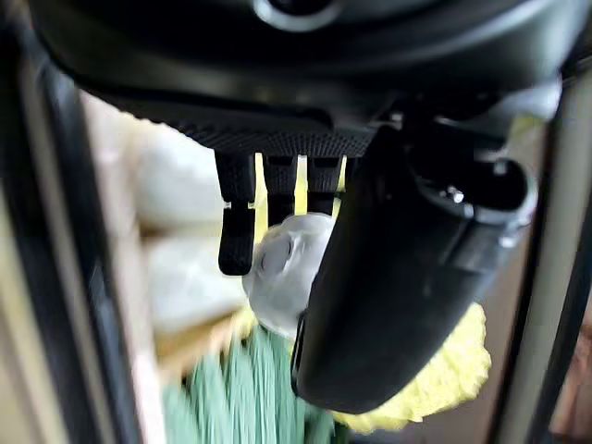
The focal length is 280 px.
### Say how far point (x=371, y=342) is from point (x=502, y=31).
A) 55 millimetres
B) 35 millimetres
A

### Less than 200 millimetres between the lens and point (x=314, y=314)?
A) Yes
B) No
A

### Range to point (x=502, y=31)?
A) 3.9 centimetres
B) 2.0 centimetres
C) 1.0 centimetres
A

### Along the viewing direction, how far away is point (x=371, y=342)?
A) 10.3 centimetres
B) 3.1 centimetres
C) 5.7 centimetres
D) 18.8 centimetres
C

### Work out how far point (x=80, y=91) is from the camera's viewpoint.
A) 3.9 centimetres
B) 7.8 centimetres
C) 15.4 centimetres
C

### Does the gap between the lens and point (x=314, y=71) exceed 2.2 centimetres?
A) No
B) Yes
B

